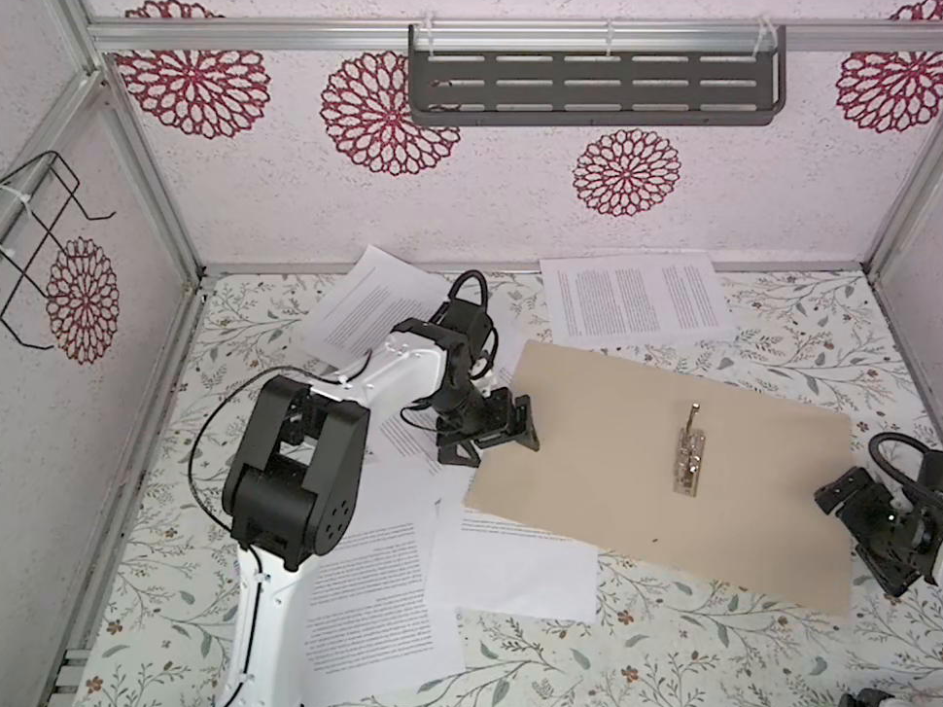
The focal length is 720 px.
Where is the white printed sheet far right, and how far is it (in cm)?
(661, 300), 119.5 cm
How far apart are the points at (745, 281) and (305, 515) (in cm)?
89.9
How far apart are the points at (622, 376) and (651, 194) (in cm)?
31.0
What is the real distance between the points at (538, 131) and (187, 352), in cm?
64.8
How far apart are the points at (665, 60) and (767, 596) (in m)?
0.700
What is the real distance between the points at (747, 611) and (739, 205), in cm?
64.6
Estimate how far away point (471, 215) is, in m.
1.203
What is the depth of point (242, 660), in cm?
62.2
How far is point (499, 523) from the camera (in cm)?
93.5
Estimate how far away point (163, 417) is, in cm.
107.4
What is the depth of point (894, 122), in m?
1.078
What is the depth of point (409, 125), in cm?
107.4
